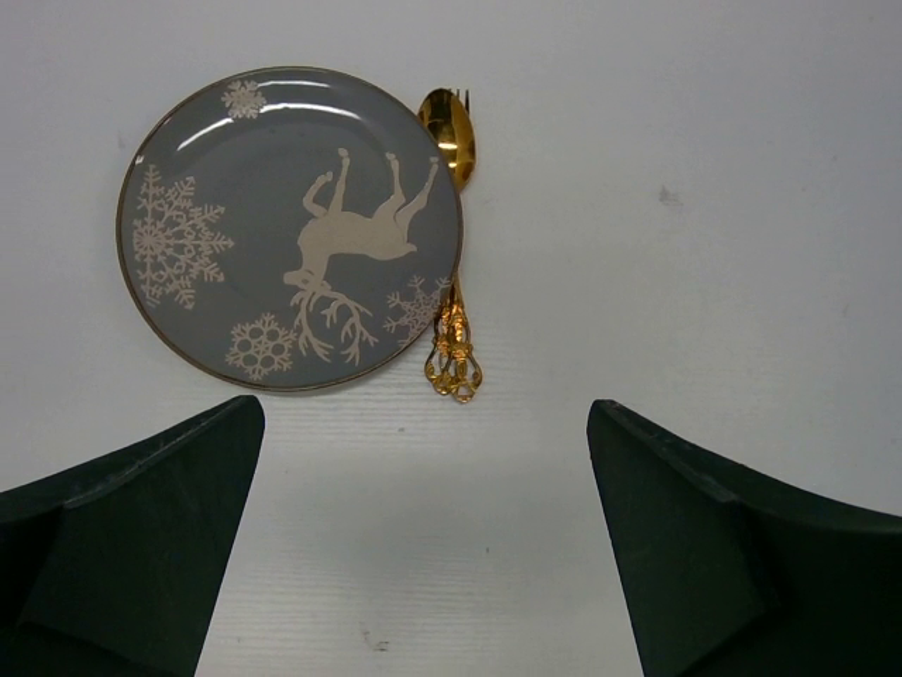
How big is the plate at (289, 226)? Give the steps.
Actual size ≈ 21.3 cm
Edges: (116, 222), (461, 237)
Apparent size = √((461 − 116)² + (237 − 222)²) = 345 px
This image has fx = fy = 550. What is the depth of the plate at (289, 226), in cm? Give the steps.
Distance from the camera = focal length × actual size / apparent size = 550 × 21.3 / 345 = 34.0 cm
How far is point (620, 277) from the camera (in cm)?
38.0
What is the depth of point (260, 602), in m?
0.327
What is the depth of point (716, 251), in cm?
38.9
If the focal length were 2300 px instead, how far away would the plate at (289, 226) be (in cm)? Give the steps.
Distance from the camera = focal length × actual size / apparent size = 2300 × 21.3 / 345 = 142.0 cm
